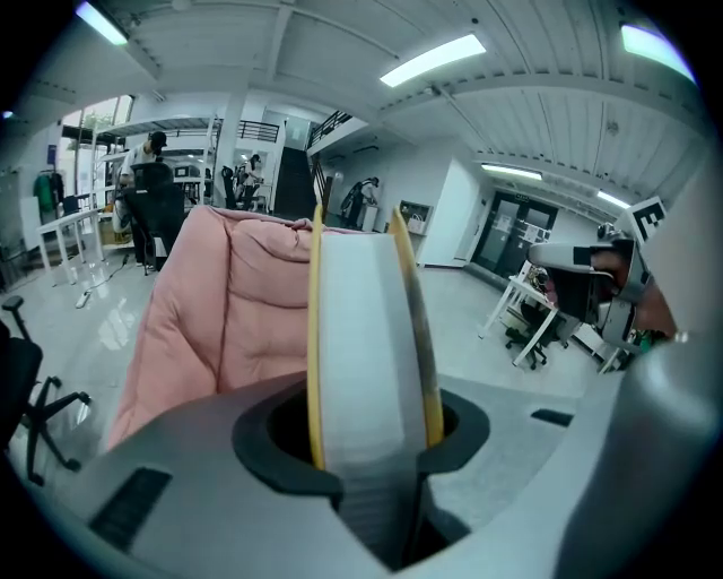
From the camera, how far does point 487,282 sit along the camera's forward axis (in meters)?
4.020

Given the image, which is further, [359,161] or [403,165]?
[359,161]

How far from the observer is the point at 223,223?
37.3cm

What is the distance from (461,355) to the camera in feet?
4.525

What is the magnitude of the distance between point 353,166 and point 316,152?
1.243m

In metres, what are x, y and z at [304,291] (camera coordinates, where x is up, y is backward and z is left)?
(-0.013, -0.443, 0.146)

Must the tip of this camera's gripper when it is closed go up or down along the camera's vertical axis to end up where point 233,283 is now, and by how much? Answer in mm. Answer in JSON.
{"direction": "up", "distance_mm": 61}

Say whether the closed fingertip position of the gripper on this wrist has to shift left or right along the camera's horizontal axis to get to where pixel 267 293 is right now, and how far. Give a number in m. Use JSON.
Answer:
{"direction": "left", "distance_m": 0.248}

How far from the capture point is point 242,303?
39.3 cm

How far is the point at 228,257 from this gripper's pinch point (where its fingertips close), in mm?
459

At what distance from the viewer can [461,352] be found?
4.671ft

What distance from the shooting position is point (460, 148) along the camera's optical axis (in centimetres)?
251.8

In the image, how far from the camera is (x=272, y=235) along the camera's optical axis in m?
0.408

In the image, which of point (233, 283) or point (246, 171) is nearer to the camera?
point (233, 283)

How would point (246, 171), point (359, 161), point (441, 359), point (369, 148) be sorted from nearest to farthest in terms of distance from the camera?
point (441, 359) < point (246, 171) < point (369, 148) < point (359, 161)

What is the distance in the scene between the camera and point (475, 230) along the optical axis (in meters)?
4.059

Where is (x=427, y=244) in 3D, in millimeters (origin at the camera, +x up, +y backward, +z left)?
(847, -3284, -1397)

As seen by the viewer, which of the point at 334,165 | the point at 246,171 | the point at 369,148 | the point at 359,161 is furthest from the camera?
the point at 334,165

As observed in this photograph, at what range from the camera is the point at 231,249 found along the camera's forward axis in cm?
38.3

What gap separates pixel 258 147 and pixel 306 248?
5100mm

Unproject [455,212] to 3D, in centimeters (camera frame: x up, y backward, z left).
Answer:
(163.6, -328.5, -212.9)

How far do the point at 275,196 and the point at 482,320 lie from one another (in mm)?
4974

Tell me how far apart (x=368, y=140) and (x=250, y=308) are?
5108mm

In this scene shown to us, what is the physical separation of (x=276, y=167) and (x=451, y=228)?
4.445 meters

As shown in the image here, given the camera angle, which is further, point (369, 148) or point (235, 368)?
point (369, 148)

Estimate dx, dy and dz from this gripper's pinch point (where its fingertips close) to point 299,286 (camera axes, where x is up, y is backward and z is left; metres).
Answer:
(0.052, -0.328, 0.165)

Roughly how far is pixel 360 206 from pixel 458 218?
2.373 metres
